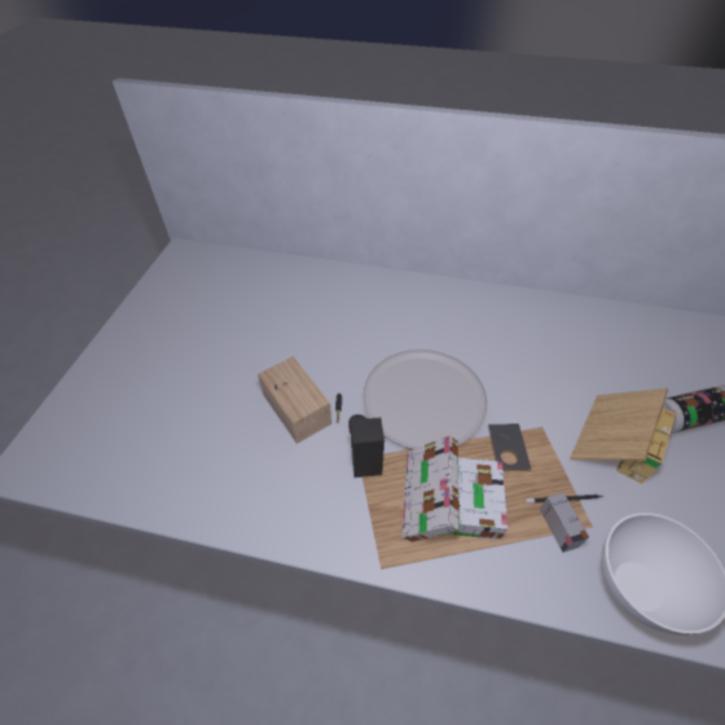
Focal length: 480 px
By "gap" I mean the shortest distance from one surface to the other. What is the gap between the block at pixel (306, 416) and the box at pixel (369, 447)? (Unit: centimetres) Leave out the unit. 8
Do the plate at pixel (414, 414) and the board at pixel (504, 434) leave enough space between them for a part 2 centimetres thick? no
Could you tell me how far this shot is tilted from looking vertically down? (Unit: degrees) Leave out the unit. 40
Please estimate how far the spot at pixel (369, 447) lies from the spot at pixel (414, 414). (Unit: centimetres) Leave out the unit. 19
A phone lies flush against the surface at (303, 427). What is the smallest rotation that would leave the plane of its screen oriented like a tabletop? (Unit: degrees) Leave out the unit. 90
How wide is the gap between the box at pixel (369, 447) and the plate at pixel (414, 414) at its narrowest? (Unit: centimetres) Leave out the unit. 3
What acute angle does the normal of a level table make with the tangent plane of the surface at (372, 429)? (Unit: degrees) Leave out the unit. 90
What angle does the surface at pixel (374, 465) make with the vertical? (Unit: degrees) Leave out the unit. 0
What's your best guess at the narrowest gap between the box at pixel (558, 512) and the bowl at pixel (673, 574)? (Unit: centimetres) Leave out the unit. 2
